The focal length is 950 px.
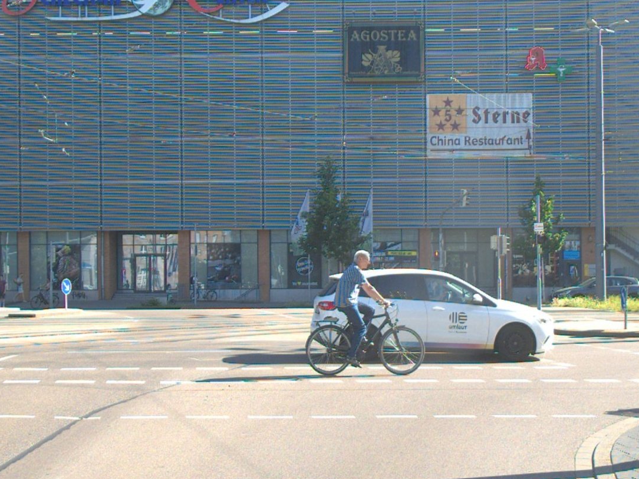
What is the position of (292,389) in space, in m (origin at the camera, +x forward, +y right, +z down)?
(12.37, -0.36, 1.87)

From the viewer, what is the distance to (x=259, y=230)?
63423mm

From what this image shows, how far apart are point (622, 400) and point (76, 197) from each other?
5527cm

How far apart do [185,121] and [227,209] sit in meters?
6.22

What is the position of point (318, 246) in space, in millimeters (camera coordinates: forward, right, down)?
(55007, -43, 387)

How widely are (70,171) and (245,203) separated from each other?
11788 millimetres

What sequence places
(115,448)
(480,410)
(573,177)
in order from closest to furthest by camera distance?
(115,448)
(480,410)
(573,177)

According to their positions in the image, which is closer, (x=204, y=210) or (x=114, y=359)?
(x=114, y=359)

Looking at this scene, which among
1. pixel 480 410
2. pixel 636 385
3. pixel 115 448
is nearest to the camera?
pixel 115 448

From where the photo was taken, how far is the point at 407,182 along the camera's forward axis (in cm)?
6310

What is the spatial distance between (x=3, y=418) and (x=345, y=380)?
5145mm

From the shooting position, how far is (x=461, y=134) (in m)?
62.9

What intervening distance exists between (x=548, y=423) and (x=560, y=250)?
5491 centimetres

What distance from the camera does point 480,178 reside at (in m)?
62.9

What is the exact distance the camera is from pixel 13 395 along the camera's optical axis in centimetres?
1148

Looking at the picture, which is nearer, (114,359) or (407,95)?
(114,359)

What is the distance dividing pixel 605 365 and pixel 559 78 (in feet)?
164

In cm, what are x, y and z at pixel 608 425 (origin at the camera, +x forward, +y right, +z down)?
(1006, 307, 189)

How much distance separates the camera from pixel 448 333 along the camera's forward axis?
1649 centimetres

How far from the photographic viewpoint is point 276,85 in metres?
63.2

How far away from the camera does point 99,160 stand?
63361mm

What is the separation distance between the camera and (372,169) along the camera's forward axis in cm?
6305
